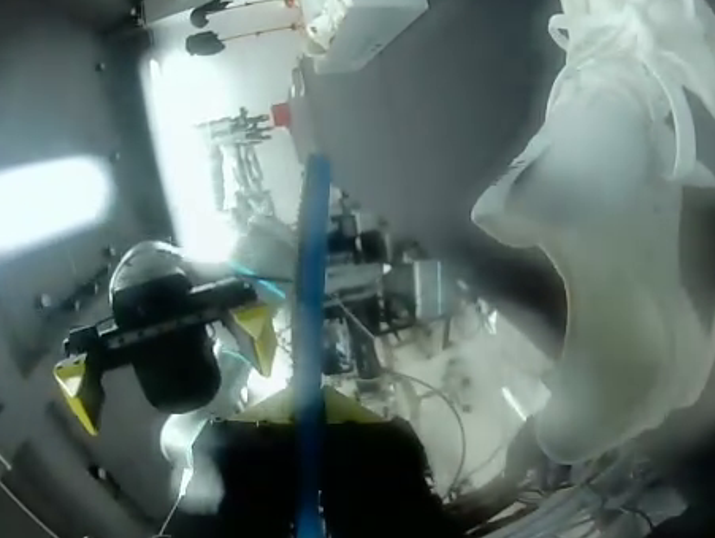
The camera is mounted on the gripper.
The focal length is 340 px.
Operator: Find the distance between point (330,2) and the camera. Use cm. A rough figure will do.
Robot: 38 centimeters
